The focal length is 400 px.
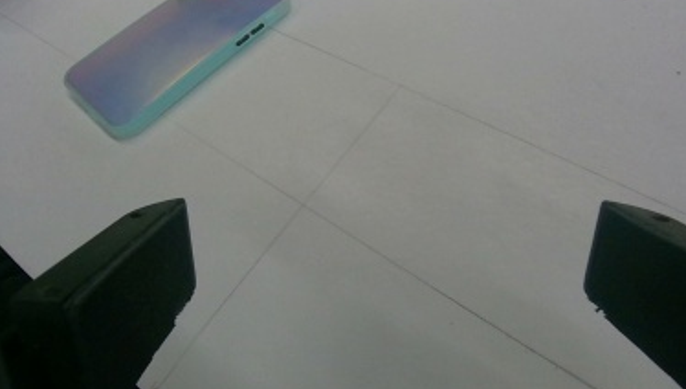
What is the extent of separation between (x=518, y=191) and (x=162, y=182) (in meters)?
0.190

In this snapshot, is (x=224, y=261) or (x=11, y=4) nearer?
(x=224, y=261)

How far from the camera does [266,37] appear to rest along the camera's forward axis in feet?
0.876

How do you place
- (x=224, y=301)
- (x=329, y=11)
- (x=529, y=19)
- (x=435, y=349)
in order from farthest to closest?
1. (x=329, y=11)
2. (x=529, y=19)
3. (x=224, y=301)
4. (x=435, y=349)

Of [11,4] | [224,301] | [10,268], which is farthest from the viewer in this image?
[11,4]

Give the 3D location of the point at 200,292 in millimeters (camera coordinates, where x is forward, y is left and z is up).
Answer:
(193, 68, -47)

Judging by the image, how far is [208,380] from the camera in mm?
175

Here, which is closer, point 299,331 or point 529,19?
point 299,331

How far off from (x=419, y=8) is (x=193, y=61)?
150 millimetres

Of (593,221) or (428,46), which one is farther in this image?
(428,46)

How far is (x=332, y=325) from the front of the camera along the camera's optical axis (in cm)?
17.8

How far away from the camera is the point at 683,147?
0.634 feet

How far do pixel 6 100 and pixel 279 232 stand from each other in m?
0.222

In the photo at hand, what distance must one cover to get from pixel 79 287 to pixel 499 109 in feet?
0.693

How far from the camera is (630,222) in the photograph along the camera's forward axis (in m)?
0.078

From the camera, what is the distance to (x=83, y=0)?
1.024ft

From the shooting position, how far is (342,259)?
19.1 centimetres

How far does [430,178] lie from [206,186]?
121 millimetres

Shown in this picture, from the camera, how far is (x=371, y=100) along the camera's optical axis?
9.13 inches

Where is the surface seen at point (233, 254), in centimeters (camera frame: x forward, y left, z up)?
(20.0, 5.4, -3.0)

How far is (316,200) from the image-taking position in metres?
0.207

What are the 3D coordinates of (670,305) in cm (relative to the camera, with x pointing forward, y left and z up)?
(7.1, -5.9, -2.0)

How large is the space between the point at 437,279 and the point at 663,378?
0.093 m
